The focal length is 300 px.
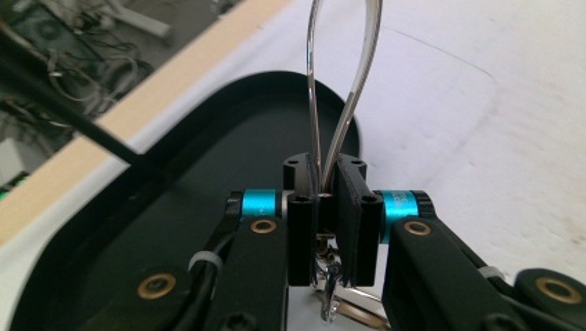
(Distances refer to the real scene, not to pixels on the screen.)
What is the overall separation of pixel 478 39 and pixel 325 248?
28.0cm

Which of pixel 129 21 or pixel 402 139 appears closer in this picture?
pixel 402 139

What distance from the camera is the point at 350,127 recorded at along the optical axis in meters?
0.244

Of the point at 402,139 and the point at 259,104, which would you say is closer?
the point at 402,139

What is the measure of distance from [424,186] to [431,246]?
6.64 inches

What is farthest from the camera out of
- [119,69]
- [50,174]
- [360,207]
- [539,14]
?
[119,69]

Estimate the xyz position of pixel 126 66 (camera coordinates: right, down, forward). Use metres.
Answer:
(-0.807, -0.480, 1.452)

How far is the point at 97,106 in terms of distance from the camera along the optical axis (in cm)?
135.2

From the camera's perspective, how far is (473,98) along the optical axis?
24.3 centimetres

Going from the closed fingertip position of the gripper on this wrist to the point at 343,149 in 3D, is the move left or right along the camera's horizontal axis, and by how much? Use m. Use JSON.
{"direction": "right", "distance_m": 0.030}

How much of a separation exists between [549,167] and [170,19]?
1.764m

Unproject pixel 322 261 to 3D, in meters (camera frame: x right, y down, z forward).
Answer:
(0.010, 0.030, 0.093)

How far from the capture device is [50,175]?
0.327 m

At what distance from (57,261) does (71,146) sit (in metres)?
0.161

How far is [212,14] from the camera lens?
59.54 inches

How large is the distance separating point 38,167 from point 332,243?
1486 mm

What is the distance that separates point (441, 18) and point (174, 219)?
31.3 centimetres

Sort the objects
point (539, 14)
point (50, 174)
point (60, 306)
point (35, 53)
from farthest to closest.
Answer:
point (35, 53)
point (50, 174)
point (539, 14)
point (60, 306)

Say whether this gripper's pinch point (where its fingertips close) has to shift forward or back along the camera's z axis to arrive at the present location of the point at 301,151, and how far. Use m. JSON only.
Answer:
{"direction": "forward", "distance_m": 0.138}

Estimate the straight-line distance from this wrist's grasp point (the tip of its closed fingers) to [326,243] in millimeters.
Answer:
27

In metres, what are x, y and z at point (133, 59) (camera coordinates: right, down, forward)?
(-0.781, -0.519, 1.468)

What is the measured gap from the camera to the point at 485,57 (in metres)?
0.261

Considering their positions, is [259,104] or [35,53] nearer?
[259,104]

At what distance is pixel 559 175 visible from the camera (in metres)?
0.201

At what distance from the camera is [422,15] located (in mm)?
301

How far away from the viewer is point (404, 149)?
0.767 feet

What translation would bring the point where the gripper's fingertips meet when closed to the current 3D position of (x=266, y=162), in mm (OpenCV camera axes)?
(-32, -9, 140)
